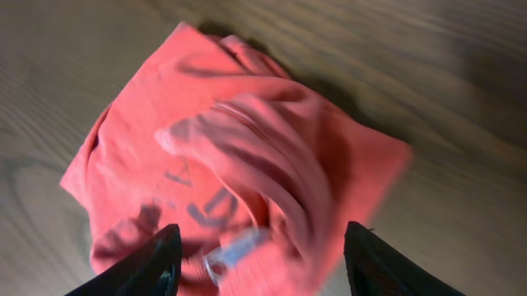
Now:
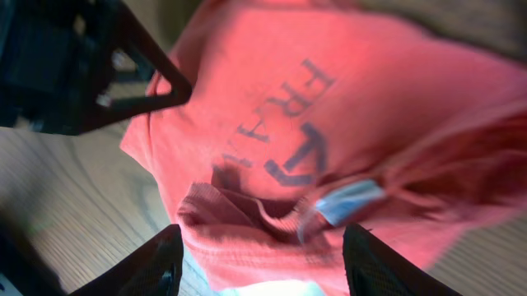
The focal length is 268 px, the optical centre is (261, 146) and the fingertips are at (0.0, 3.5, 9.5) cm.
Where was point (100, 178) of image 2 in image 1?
[39, 216]
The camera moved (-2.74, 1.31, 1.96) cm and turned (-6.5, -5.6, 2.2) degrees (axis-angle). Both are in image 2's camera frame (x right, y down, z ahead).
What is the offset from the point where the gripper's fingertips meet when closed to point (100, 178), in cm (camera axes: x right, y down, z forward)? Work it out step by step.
Same point in image 1: (39, 216)
Lens distortion: small, but the parallax is too slight for a reliable depth
Estimated depth ≈ 27.9 cm
Right of the camera = (x - centre x) · depth / focal length = (100 - 261) · 27.9 / 268 = -16.8 cm
Down from the camera = (y - centre y) · depth / focal length = (178 - 146) · 27.9 / 268 = 3.3 cm
Offset = (right, down, depth) - fingertips = (-16.8, 3.3, 27.9) - (0.0, 3.5, 9.5) = (-16.8, -0.2, 18.4) cm
Between the fingers? no
